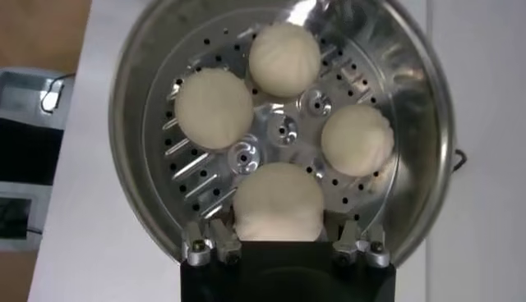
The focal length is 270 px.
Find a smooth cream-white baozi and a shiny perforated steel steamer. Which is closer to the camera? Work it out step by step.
Smooth cream-white baozi: at (285, 56), depth ≈ 25.3 cm
Shiny perforated steel steamer: at (194, 34), depth ≈ 28.4 cm
Comparison: 25.3 < 28.4
Closer: smooth cream-white baozi
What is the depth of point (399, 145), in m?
0.295
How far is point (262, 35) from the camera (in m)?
0.262
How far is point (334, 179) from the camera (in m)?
0.292
